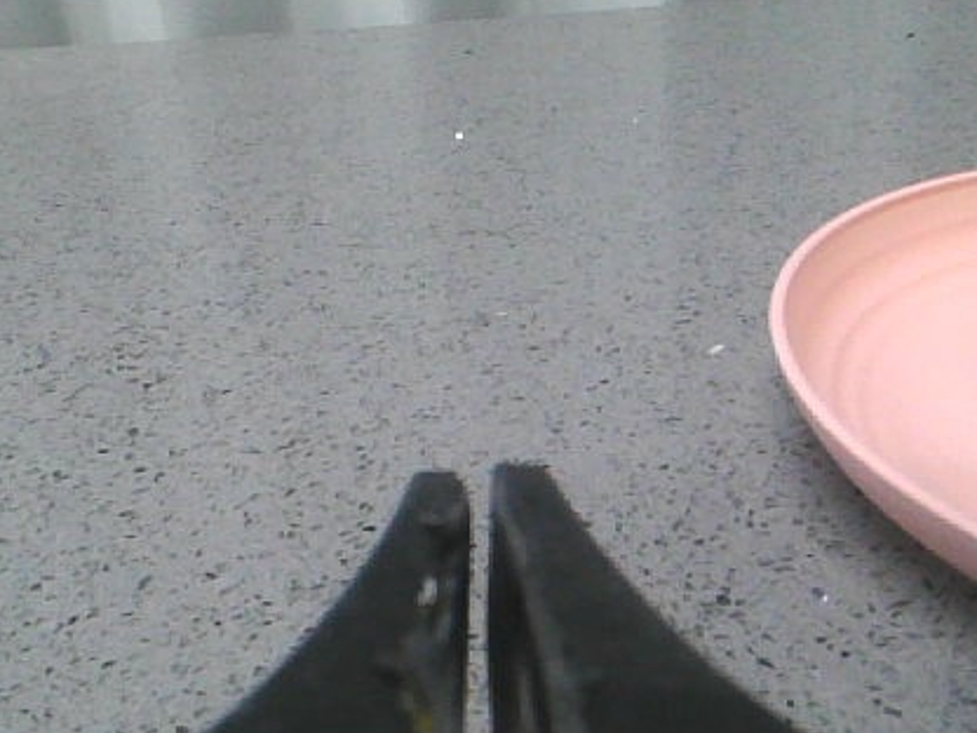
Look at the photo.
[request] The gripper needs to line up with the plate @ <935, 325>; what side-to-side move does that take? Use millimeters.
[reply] It comes to 120 mm to the right.
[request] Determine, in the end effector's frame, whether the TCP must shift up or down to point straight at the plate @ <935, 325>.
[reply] Go down.
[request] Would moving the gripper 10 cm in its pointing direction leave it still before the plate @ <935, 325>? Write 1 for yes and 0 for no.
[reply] 1
